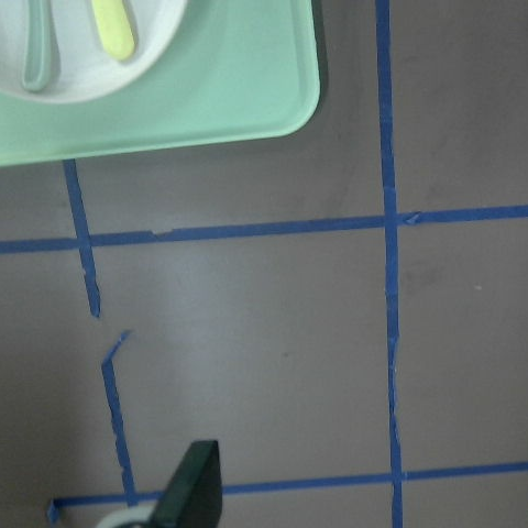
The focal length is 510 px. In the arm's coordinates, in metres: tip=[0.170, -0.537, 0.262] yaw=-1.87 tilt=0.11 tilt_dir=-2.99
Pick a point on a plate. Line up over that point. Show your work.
Plate: pixel (86, 74)
Where the gripper would land: (336, 273)
Offset right in the image: about -0.178 m
Offset up in the image: about 0.156 m
Image right, in the arm's axes = (cos(yaw), sin(yaw)) = (cos(-1.87), sin(-1.87)) = (-0.295, -0.956)
Image up, in the arm's axes = (-sin(yaw), cos(yaw)) = (0.956, -0.295)
Move = offset right * image right + offset up * image up = -0.178 * (-0.295, -0.956) + 0.156 * (0.956, -0.295) = (0.202, 0.124) m
Target = tip + move = (0.170, -0.537) + (0.202, 0.124) = (0.372, -0.413) m
Length of the move = sqrt(0.202^2 + 0.124^2) = 0.237 m
Already lined up (within 0.02 m)? 0.237 >= 0.02, so no
